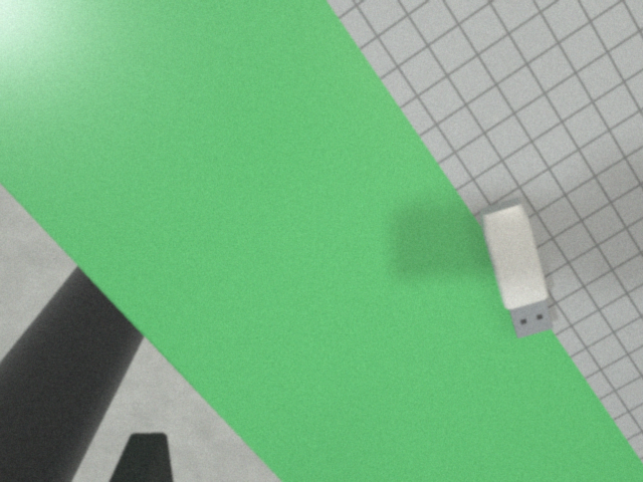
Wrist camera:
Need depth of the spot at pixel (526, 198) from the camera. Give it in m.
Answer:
0.234m from the camera.
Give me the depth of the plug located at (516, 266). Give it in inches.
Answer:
It's roughly 9.2in from the lens.
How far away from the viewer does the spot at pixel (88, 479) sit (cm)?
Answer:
Somewhere near 138.7cm.
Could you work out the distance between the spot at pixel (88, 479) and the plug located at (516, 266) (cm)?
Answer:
Looks like 131.4cm.
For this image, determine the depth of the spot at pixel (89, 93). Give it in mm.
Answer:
I'd estimate 227mm.
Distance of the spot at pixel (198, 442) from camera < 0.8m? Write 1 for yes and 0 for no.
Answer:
0
